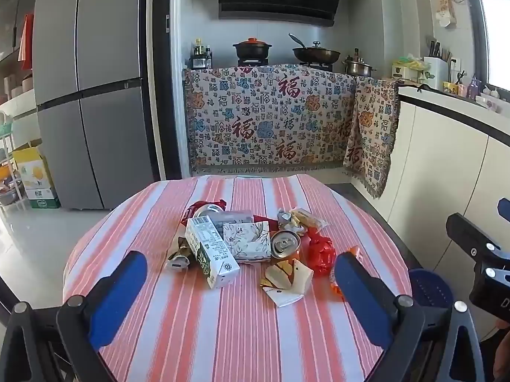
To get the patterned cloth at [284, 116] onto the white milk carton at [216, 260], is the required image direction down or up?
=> Down
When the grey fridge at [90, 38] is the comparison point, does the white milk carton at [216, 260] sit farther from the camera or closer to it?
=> Closer
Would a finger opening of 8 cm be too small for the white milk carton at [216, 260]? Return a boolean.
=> False
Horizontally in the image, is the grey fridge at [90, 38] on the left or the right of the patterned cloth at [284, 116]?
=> Left
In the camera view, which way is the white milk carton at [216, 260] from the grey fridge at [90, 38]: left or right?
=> Right
